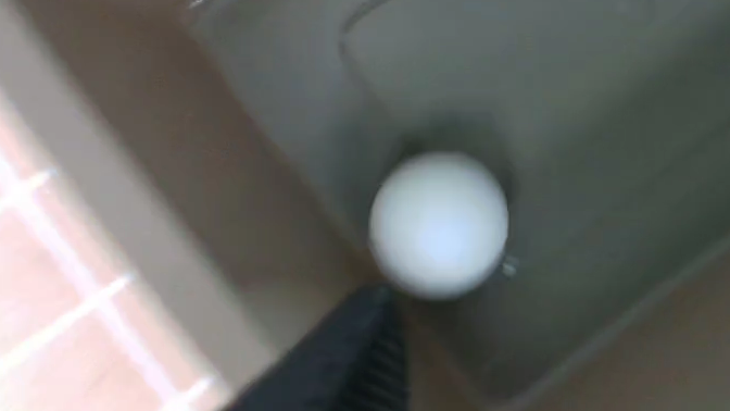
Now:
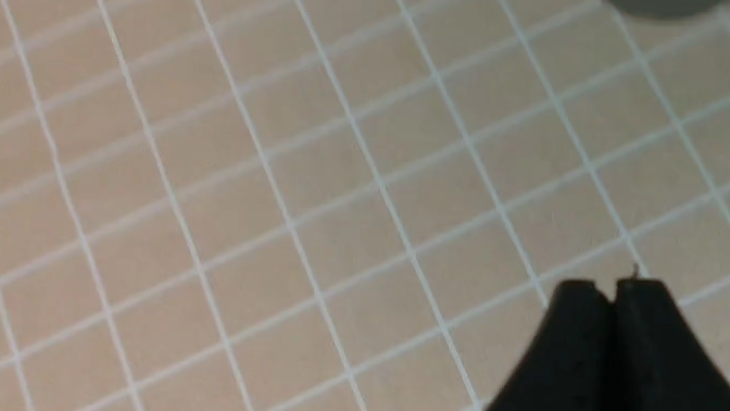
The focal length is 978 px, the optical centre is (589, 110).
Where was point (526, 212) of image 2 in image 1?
out of view
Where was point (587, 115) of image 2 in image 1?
out of view
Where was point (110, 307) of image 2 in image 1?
out of view
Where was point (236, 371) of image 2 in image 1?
out of view
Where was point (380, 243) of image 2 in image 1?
out of view
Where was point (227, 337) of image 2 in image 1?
out of view
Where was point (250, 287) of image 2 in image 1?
out of view
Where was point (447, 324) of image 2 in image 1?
out of view
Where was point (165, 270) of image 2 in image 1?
out of view
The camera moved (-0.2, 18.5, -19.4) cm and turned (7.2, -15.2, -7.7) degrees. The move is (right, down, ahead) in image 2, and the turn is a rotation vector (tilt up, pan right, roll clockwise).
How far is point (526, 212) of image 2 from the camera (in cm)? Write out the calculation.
Same point in image 1: out of view, so can't triangulate
Estimated depth ≈ 46.9 cm
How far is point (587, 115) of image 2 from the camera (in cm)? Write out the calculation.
Same point in image 1: out of view, so can't triangulate
Estimated depth ≈ 47.9 cm
